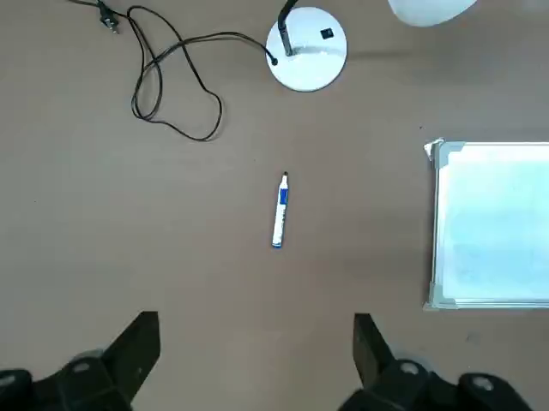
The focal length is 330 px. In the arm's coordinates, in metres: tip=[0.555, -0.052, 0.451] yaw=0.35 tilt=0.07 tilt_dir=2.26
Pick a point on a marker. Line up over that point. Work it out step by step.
Marker: at (283, 188)
Going straight down, the gripper lands at: (281, 222)
Gap right in the image ≈ 0.004 m
Gap up in the image ≈ 0.061 m
Image right, in the arm's axes = (cos(yaw), sin(yaw)) = (cos(0.35), sin(0.35)) = (0.939, 0.343)
Image up, in the arm's axes = (-sin(yaw), cos(yaw)) = (-0.343, 0.939)
Move = gap right × image right + gap up × image up = 0.004 × (0.939, 0.343) + 0.061 × (-0.343, 0.939) = (-0.017, 0.059) m
New position = tip + move = (0.555, -0.052) + (-0.017, 0.059) = (0.538, 0.007) m
Distance to move = √((-0.017)² + 0.059²) = 0.061 m
Already lined up (within 0.02 m)? 0.061 ≥ 0.02, so no
